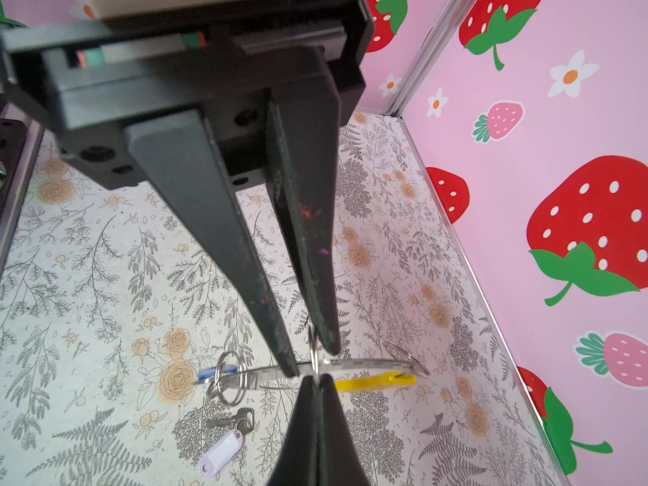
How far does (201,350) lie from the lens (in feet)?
1.107

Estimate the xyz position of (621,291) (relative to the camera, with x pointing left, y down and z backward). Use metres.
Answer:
(-0.418, 0.063, -0.393)

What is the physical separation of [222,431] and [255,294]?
309 millimetres

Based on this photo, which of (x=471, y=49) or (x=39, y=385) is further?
(x=471, y=49)

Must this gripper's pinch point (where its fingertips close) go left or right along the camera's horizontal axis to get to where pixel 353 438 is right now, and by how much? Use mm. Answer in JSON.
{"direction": "right", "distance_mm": 40}

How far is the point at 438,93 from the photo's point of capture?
0.661 meters

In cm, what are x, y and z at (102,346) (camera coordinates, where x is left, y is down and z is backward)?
(25.2, 10.9, -30.5)

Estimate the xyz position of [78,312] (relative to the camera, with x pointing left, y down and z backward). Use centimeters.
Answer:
(28.5, 7.6, -31.1)

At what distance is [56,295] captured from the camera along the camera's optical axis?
311mm

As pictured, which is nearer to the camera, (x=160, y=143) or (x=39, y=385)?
(x=160, y=143)

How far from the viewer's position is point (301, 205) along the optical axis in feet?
0.280

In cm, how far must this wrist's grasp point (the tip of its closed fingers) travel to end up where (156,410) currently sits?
29.8

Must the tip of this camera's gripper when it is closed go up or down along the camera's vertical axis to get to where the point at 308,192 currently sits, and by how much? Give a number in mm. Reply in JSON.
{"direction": "up", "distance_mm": 63}

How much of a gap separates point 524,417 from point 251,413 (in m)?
0.439

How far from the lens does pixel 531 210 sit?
1.611 ft

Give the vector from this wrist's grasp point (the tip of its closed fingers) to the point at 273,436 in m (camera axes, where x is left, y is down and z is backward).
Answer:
(0.056, 0.165, -0.229)

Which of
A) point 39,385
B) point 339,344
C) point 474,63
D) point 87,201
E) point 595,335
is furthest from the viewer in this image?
point 474,63

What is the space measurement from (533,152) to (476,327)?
12.12 inches

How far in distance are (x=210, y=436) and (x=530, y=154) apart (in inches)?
24.88

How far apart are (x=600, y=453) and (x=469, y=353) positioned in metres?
0.206

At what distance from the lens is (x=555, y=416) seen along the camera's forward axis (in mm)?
467

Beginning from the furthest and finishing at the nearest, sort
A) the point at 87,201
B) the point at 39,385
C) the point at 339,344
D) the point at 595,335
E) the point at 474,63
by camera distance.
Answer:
the point at 474,63, the point at 595,335, the point at 87,201, the point at 39,385, the point at 339,344

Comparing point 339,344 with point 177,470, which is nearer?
point 339,344

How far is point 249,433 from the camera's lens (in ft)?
1.043

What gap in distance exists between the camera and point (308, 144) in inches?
3.36

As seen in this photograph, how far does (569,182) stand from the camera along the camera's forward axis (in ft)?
1.447

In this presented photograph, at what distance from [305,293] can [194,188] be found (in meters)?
0.054
